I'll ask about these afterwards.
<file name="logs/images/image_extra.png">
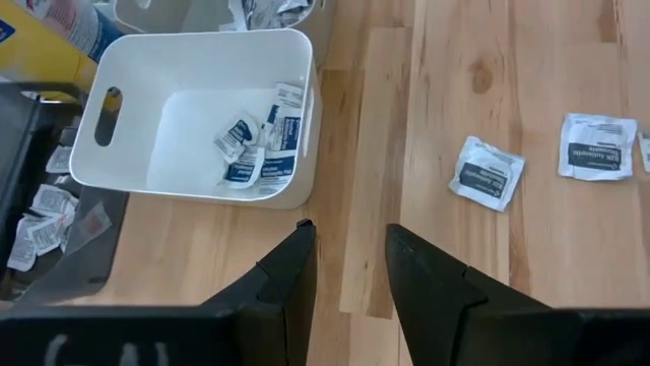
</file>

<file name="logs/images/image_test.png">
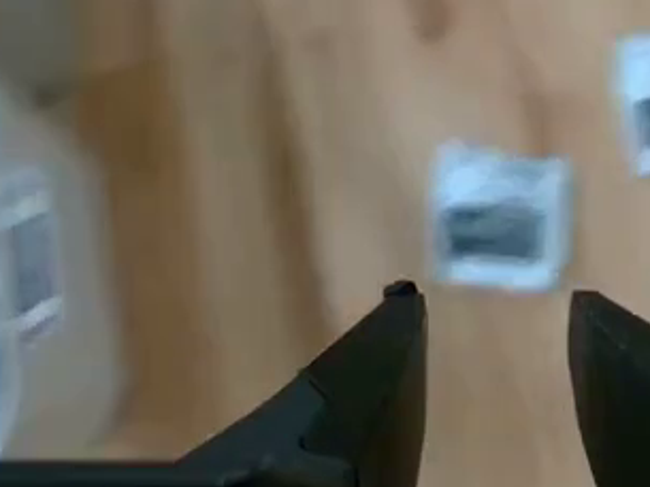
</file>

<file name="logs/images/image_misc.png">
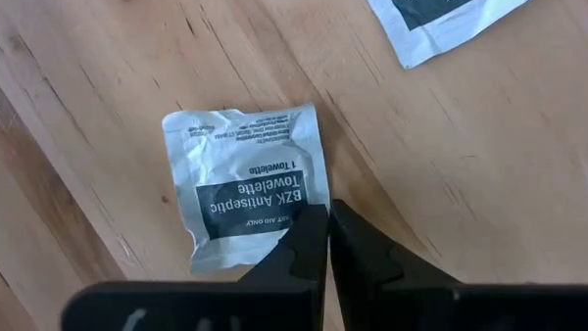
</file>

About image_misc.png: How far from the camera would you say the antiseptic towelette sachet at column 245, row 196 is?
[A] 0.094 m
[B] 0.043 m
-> [A] 0.094 m
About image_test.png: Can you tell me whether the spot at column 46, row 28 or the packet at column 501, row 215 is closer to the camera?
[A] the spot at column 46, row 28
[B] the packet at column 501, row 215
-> [B] the packet at column 501, row 215
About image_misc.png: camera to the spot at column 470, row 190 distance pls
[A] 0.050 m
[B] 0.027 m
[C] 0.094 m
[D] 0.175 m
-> [C] 0.094 m
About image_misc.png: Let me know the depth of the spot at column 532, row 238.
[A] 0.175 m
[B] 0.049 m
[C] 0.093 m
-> [C] 0.093 m
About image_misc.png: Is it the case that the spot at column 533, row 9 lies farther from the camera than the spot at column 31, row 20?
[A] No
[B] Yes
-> [A] No
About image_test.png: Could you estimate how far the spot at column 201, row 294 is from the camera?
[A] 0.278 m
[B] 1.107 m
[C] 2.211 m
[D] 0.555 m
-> [A] 0.278 m
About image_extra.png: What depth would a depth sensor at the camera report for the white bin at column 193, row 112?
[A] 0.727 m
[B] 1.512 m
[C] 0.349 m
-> [C] 0.349 m
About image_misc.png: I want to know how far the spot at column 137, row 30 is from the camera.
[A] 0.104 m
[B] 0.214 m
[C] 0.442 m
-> [A] 0.104 m
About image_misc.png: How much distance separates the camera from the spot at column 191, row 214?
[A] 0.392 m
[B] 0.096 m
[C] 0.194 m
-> [B] 0.096 m
